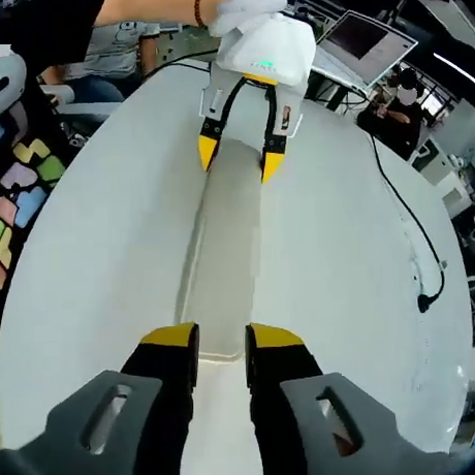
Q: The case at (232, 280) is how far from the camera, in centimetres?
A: 17.1 centimetres
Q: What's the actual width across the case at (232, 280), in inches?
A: 2.2 inches
